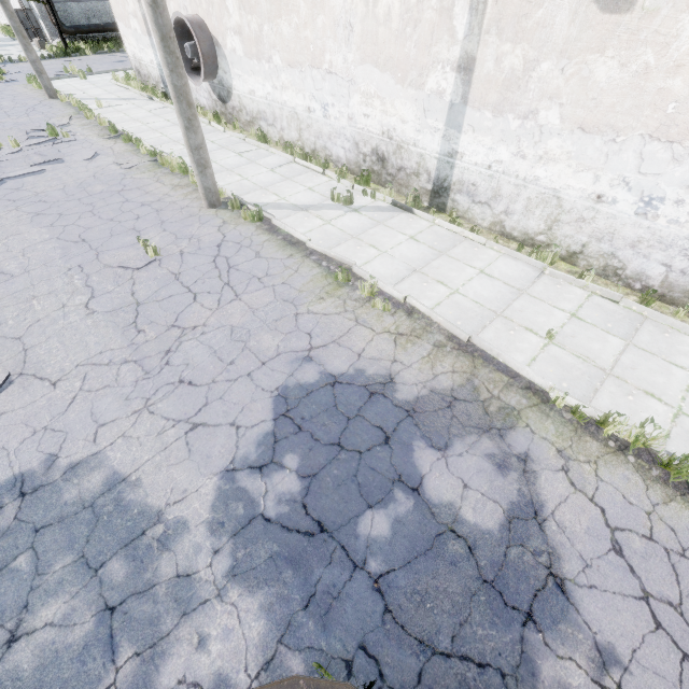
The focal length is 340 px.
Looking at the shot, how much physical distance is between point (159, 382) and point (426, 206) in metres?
8.21

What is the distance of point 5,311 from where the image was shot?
6766 mm

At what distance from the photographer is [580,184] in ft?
22.8

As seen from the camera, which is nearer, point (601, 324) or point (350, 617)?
point (350, 617)

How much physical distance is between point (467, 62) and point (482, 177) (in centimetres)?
229

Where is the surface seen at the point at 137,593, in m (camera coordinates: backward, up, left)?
(-3.70, -2.67, 2.22)

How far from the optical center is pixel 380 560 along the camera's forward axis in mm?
3908

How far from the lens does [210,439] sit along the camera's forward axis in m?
4.91

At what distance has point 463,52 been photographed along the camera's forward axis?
7.27 metres

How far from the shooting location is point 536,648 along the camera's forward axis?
134 inches

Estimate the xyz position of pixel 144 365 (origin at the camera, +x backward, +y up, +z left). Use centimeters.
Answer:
(-584, -36, 339)

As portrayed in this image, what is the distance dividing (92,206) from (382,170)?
8461 mm

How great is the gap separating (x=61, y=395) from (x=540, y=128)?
394 inches

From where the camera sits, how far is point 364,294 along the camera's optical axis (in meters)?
7.11

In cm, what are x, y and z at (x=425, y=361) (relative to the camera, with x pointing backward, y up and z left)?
(-591, -29, -139)

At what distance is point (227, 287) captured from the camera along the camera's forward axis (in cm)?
728

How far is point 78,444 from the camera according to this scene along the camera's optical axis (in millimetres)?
4867

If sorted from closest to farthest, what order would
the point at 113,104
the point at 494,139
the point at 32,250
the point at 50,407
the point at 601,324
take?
the point at 50,407, the point at 601,324, the point at 494,139, the point at 32,250, the point at 113,104

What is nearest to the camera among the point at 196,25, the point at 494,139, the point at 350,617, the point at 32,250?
the point at 350,617

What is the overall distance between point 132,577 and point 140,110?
800 inches

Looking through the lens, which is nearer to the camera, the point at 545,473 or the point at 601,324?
the point at 545,473

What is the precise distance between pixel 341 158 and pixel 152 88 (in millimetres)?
14821
